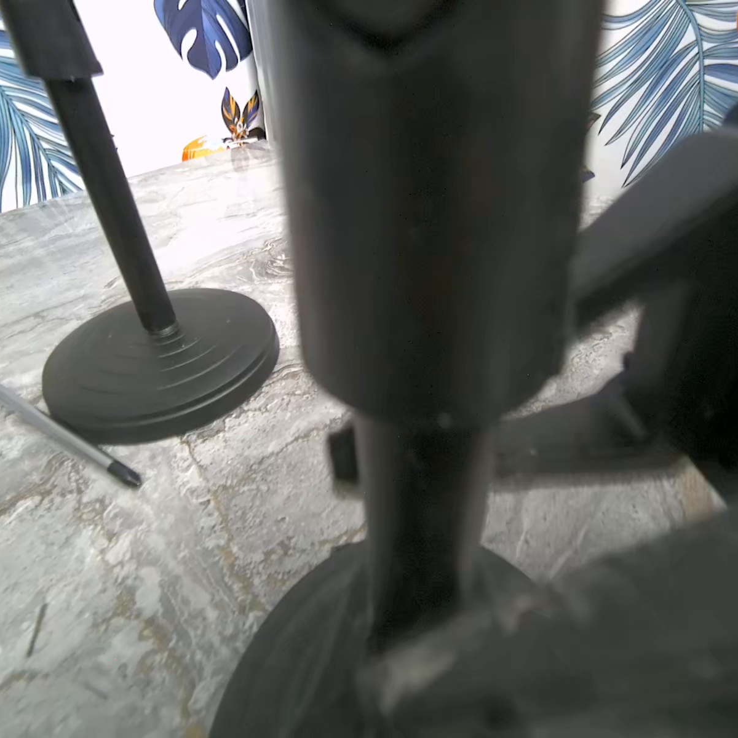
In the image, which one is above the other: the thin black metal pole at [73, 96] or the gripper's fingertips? The thin black metal pole at [73, 96] appears above the gripper's fingertips in the image.
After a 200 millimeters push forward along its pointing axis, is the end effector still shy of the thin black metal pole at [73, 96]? no
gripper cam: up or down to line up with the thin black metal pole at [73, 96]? The answer is up.
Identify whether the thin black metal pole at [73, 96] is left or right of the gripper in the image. That's left.
